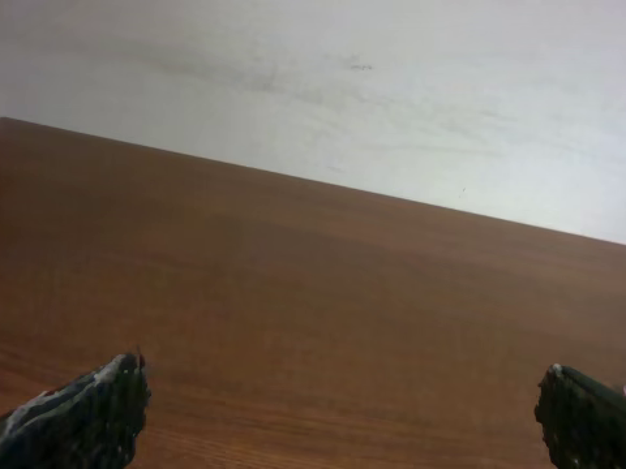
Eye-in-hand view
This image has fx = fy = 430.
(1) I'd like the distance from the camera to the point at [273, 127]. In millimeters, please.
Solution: 605 millimeters
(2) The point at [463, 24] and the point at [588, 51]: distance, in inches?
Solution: 6.2 inches
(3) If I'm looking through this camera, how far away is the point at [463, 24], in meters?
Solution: 0.501 meters
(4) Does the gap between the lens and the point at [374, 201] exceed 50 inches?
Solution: No
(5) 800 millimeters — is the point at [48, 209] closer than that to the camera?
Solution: Yes
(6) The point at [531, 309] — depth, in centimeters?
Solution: 42.3 centimeters
